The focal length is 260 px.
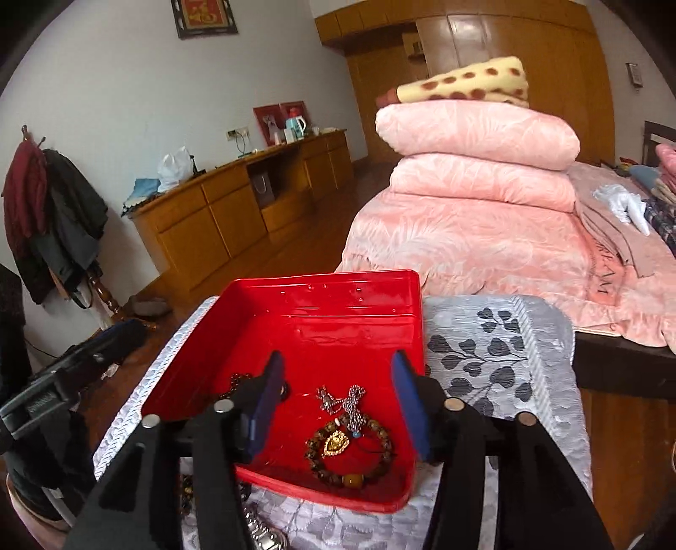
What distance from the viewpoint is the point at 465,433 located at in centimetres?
6.1

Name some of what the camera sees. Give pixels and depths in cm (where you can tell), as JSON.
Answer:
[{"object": "grey leaf-patterned cloth", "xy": [485, 364], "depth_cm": 22.9}, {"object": "silver chain", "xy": [344, 402]}, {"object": "beaded bracelet", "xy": [350, 451]}]

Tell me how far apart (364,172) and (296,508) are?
350.9 centimetres

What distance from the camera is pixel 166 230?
1.249m

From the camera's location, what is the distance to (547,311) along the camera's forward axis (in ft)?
0.841

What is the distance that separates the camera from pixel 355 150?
11.400ft

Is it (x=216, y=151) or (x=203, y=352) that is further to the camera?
(x=216, y=151)

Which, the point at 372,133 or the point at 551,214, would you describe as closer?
the point at 551,214

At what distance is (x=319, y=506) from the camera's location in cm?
15.6

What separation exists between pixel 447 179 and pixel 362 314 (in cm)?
59.5

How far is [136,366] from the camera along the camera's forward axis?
1.081 meters

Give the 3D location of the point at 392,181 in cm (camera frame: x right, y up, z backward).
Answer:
(18.6, 36.5, -82.1)

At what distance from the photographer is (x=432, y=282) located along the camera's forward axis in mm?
643

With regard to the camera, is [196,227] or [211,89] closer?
[196,227]

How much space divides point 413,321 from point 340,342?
91 millimetres

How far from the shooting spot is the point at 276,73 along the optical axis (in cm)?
204.3

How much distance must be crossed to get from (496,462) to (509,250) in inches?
20.07

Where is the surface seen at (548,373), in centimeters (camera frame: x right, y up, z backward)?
(21.7, -8.8, -19.2)
